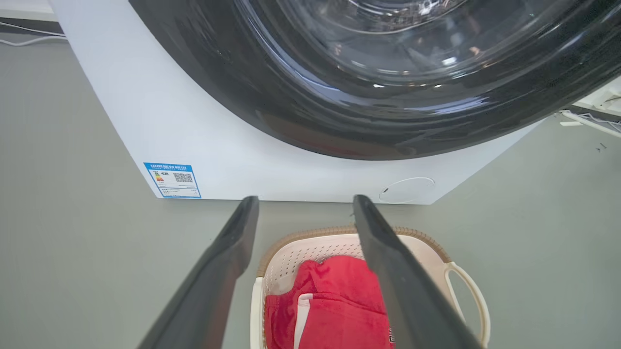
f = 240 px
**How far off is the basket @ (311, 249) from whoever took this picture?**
13.6in

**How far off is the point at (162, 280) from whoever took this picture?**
14.2in

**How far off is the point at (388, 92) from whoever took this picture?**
10.1in

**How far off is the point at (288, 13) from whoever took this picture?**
7.6in

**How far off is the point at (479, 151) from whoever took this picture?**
14.7in

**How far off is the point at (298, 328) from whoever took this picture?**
12.3in

